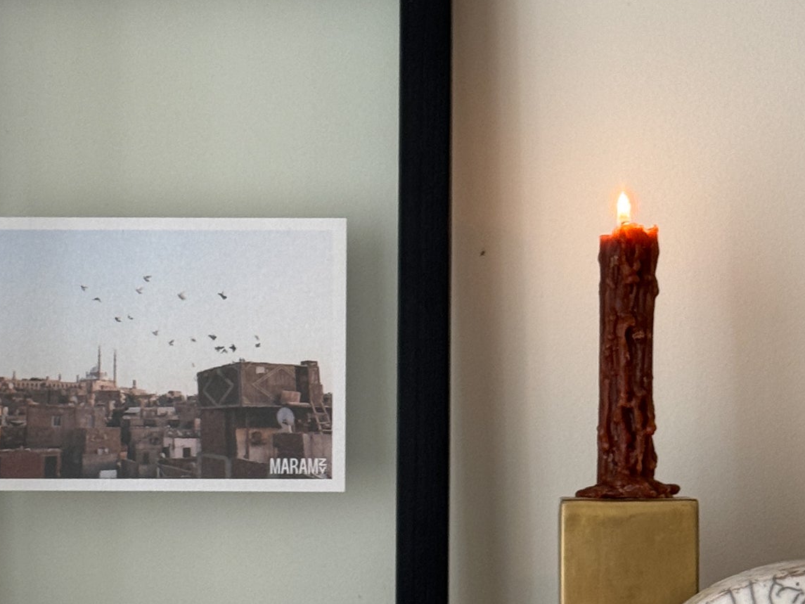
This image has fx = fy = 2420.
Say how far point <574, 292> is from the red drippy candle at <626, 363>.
About 2.9 inches

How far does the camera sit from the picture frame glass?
About 37.8 inches

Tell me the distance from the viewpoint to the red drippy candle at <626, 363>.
About 35.5 inches

